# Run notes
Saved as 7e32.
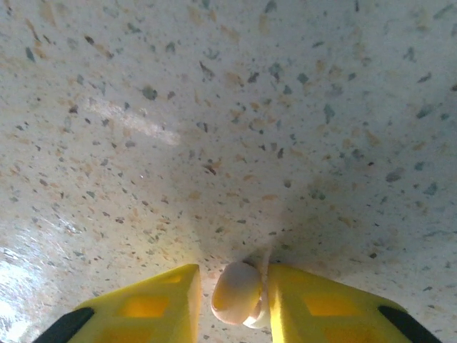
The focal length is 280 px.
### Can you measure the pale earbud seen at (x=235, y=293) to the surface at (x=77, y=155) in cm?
6.3 cm

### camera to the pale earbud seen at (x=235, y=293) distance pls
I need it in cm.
8.7 cm

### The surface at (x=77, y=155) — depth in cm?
8.1 cm

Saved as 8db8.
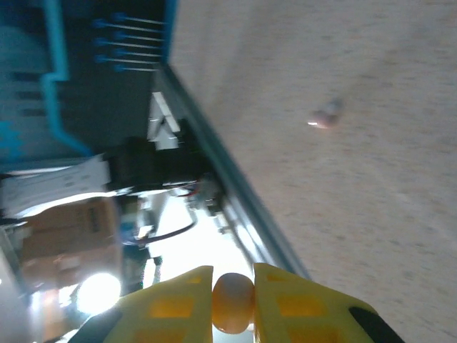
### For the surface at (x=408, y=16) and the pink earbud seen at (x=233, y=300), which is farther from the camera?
the surface at (x=408, y=16)

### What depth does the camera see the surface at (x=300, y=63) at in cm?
26.9 cm

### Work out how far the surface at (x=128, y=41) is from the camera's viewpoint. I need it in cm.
61.4 cm

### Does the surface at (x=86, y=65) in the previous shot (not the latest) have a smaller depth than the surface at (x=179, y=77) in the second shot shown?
yes

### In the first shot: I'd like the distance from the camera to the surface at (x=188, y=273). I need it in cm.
8.1 cm

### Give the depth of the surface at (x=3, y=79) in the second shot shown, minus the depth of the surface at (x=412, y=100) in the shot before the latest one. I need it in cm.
50.7 cm

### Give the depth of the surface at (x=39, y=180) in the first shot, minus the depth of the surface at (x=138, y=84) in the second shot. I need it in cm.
-60.2 cm

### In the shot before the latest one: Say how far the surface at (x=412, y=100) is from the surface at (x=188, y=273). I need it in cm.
7.1 cm

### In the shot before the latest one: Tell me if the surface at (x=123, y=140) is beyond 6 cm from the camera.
yes

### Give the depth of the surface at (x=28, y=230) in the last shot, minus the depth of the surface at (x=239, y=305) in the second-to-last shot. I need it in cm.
168.7 cm

